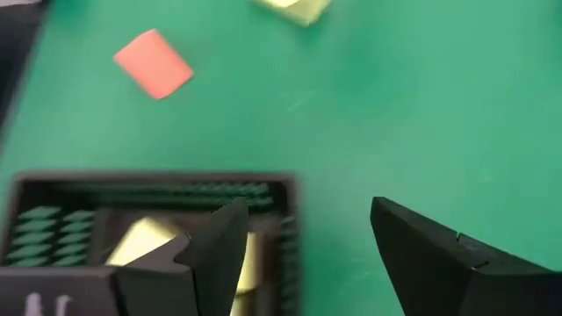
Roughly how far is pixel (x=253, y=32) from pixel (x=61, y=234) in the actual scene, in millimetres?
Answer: 192
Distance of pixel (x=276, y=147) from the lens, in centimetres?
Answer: 19.5
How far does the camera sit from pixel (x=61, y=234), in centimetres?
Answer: 17.1
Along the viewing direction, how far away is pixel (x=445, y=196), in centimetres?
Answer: 17.6
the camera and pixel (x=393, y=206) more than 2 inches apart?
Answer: yes
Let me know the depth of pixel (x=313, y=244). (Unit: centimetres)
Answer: 17.5
